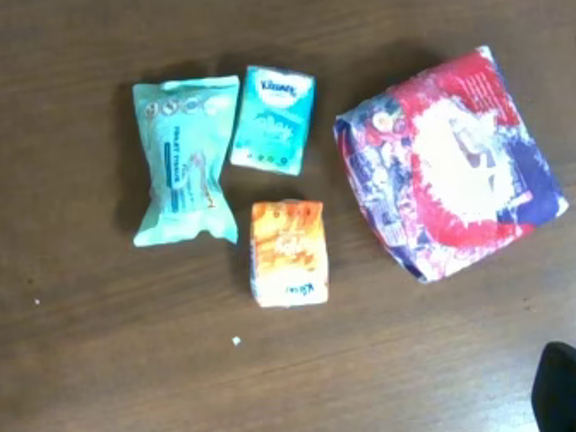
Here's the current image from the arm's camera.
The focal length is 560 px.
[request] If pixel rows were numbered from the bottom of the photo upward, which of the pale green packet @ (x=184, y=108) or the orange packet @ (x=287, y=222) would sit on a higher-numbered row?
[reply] the pale green packet
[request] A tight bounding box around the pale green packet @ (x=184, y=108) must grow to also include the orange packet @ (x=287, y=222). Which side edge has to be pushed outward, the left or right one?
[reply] right
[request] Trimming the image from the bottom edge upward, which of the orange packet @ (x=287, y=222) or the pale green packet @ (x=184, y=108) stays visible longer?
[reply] the pale green packet
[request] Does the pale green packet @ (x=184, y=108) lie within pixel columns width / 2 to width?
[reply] no
